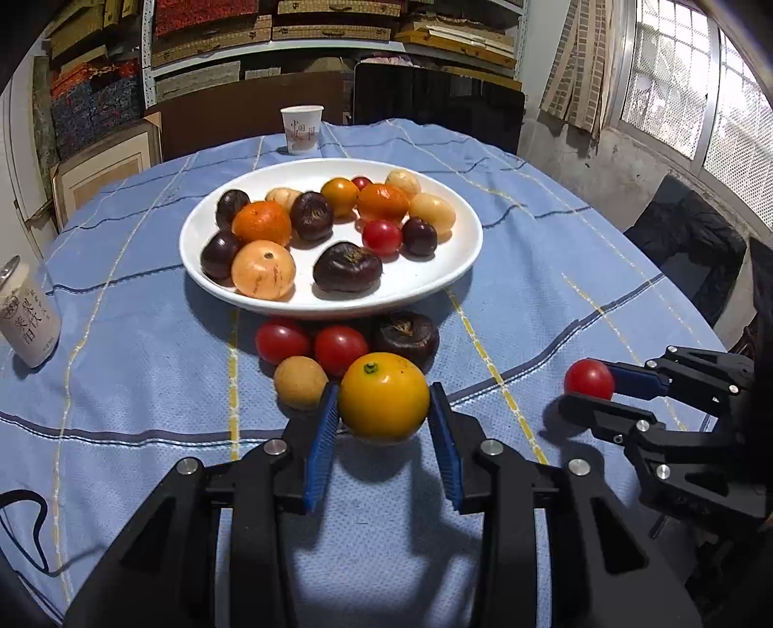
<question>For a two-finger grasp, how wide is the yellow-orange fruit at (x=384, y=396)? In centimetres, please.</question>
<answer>3.6 centimetres</answer>
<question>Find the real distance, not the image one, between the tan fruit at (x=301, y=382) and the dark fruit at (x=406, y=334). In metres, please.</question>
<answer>0.064 metres</answer>
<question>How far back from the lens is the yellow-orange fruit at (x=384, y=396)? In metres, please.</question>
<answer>0.105 metres</answer>
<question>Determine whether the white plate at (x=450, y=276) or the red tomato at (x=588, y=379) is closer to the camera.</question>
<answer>The red tomato</answer>
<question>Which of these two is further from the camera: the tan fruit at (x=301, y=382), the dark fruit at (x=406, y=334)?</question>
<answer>The dark fruit</answer>
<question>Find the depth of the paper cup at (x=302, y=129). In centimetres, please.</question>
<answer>40.6 centimetres</answer>
